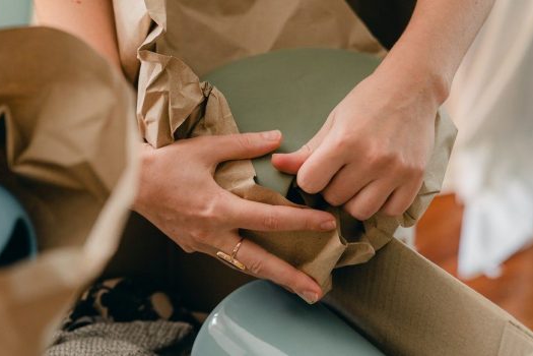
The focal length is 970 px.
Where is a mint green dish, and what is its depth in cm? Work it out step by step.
Pixel: (287, 96)
Edge pixels: (237, 124), (369, 55)
Size in the image = √((369 - 237)² + (124 - 55)²) = 149 px
Physical size ≈ 13.2 cm
Distance = focal length · physical size / size in the image = 970 · 13.2 / 149 = 85.9 cm
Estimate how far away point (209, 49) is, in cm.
90.0
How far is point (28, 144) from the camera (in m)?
0.620
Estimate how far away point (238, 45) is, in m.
0.909
